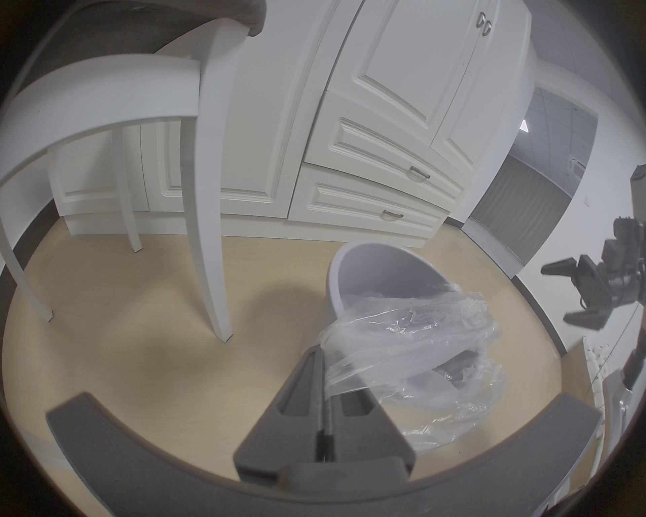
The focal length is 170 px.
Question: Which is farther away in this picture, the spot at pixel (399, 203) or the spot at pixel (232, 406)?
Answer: spot at pixel (399, 203)

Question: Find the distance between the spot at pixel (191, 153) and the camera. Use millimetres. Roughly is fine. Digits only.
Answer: 93

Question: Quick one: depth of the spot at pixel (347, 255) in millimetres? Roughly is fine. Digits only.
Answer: 212

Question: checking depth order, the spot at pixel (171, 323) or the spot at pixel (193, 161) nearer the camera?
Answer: spot at pixel (193, 161)

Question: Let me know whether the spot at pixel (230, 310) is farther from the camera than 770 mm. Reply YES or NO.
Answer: NO

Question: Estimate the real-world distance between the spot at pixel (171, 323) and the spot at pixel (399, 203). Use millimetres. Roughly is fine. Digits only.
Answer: 767

